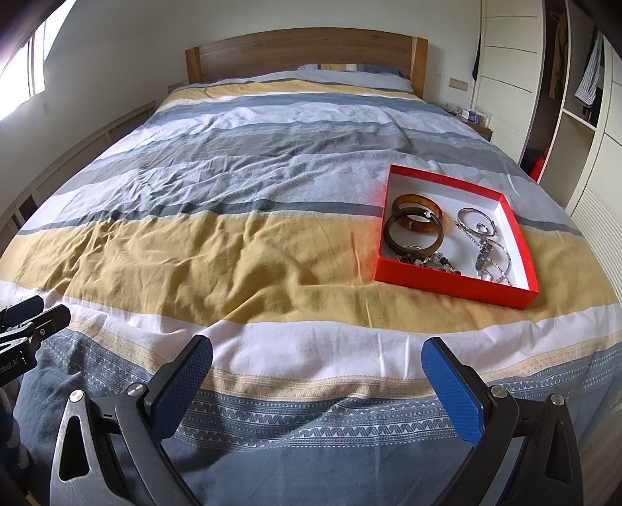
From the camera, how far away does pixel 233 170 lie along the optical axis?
438 millimetres

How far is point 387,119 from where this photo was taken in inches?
25.95

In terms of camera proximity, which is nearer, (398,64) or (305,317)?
(305,317)

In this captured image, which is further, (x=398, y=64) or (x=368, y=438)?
(x=398, y=64)

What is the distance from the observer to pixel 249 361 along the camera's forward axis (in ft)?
0.612

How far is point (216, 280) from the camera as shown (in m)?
0.247

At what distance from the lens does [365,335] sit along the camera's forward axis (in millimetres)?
194

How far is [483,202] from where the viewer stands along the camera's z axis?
1.095ft

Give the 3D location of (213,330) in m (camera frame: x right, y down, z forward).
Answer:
(-0.092, 0.072, 0.210)

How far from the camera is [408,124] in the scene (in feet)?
2.204

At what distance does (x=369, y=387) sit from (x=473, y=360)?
10.0 centimetres

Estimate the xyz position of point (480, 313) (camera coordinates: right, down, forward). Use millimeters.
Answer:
(179, 61, 209)

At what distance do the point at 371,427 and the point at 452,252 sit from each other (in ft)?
0.764

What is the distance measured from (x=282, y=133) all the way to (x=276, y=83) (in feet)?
3.210

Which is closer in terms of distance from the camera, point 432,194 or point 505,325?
point 505,325

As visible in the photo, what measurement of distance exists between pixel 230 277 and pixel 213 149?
417 mm

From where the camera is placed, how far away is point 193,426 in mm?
141
